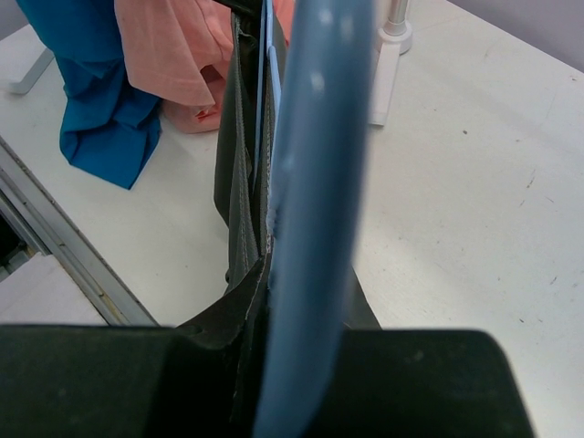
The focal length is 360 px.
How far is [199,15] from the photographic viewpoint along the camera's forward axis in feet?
1.252

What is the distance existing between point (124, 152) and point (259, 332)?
51.0 cm

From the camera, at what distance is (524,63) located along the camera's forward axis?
1.846ft

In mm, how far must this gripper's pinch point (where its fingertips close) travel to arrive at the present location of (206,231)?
342

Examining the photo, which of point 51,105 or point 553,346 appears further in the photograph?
point 51,105

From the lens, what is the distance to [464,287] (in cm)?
43.1

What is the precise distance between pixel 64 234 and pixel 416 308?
1.558 ft

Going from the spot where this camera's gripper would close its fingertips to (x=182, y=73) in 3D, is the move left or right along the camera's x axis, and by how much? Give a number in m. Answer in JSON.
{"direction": "left", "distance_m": 0.103}

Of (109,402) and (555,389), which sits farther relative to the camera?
(555,389)

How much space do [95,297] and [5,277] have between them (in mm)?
127

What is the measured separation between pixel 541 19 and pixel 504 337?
49.4 cm

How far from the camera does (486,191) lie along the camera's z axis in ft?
1.572

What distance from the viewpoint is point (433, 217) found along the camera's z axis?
0.468m

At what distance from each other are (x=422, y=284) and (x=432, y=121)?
0.247m

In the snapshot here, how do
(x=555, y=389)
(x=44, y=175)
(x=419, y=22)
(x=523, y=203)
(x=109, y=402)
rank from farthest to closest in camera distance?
(x=419, y=22) > (x=44, y=175) > (x=523, y=203) > (x=555, y=389) > (x=109, y=402)

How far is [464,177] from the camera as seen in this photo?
0.489 meters

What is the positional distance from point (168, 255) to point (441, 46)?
539 millimetres

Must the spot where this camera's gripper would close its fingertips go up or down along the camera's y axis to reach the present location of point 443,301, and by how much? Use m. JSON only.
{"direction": "down", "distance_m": 0.076}

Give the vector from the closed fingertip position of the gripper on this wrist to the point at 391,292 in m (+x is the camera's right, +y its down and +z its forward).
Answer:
(0.126, 0.066, 0.283)

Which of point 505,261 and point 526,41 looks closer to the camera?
point 505,261

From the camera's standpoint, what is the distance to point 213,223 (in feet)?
1.569

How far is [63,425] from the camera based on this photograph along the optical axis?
2.9 cm

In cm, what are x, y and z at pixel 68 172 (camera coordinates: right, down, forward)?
(-32.6, -7.5, 51.6)

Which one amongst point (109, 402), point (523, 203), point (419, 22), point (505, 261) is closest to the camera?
point (109, 402)

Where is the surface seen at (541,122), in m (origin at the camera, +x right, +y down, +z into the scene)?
(0.366, -0.149, 0.518)

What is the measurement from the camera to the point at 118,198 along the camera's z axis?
49.7cm

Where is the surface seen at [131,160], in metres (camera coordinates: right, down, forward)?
(-0.229, -0.092, 0.508)
